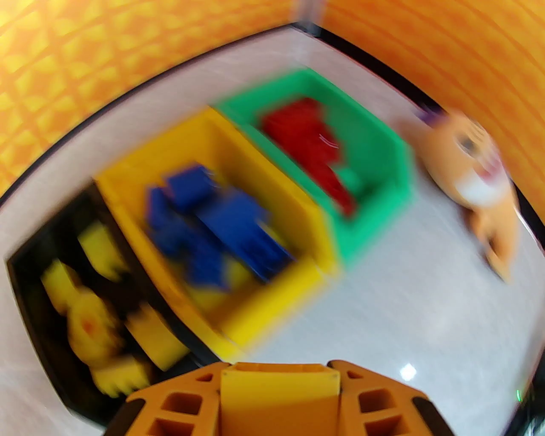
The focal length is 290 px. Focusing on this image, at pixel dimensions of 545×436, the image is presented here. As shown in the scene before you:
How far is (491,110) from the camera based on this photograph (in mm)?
339

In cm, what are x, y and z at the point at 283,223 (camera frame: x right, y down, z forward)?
(1.0, -0.4, 24.3)

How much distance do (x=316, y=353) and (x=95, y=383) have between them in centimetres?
20.0

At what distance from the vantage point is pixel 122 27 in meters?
0.259

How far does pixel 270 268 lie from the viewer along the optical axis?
0.236m

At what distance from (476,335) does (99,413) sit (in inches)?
15.32

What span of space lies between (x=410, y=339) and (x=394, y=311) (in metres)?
0.036

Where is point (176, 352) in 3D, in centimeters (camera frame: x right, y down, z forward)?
(-7.1, 9.2, 19.1)

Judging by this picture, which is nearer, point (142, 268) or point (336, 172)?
point (142, 268)

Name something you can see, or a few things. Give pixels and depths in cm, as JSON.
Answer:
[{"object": "yellow lego", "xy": [279, 396], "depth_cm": 5.9}]

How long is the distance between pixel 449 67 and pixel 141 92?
0.499 meters

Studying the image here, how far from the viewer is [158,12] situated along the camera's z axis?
0.278 metres

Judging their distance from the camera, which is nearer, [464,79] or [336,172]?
[336,172]

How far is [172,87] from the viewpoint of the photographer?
0.348 metres

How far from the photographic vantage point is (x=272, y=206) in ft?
0.788

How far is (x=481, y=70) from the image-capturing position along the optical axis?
30.5cm

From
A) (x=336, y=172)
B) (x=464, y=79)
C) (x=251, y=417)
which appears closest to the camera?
(x=251, y=417)

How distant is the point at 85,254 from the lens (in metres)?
0.233
